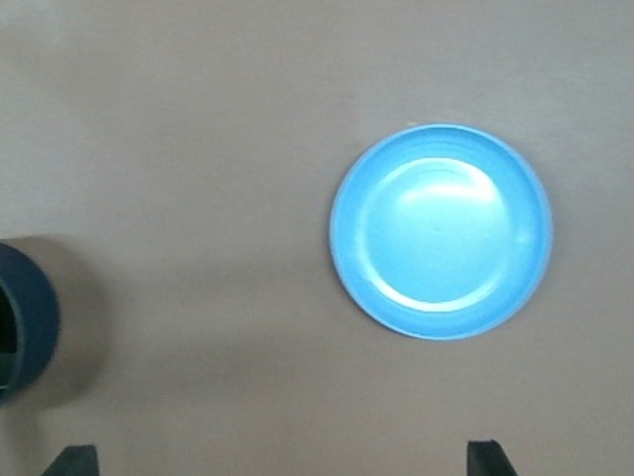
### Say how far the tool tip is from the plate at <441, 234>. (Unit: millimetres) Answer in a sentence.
Measured from the fingertips, the plate at <441, 234> is 439 mm away.

